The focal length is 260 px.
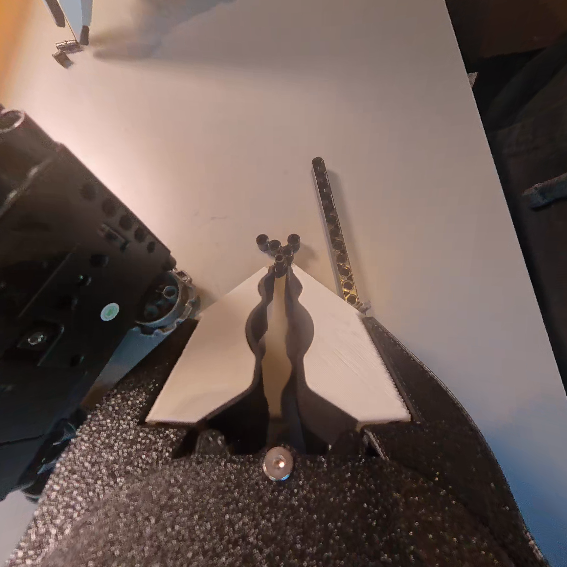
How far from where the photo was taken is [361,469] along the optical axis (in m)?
0.05

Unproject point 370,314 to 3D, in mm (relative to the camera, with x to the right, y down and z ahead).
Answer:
(49, 18, 145)

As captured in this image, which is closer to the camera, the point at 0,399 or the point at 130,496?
the point at 130,496

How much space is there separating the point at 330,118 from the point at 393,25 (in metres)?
0.10

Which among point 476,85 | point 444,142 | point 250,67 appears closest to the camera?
point 444,142

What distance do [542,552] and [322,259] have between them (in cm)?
16.7

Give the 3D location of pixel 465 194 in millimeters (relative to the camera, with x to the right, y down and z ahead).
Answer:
(111, -53, 163)

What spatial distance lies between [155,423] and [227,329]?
36mm

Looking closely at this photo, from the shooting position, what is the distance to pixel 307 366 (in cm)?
7.6

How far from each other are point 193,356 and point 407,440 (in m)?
0.06

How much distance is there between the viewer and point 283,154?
7.07 inches

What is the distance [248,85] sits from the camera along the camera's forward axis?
0.20 m

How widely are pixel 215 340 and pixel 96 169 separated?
0.565 feet

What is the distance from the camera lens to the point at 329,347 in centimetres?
8.3

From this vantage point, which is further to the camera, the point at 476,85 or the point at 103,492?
the point at 476,85

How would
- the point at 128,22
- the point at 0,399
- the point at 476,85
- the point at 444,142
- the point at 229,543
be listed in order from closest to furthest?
the point at 229,543 → the point at 0,399 → the point at 444,142 → the point at 128,22 → the point at 476,85

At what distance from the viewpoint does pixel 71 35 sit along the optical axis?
0.736 ft

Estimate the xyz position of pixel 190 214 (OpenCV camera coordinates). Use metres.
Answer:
(-0.059, -0.043, 0.171)

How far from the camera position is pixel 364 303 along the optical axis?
147mm

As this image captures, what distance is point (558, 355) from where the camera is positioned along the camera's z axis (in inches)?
5.37

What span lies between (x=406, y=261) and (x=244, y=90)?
16.6 centimetres

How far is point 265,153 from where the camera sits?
0.18m

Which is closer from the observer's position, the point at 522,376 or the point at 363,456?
the point at 363,456
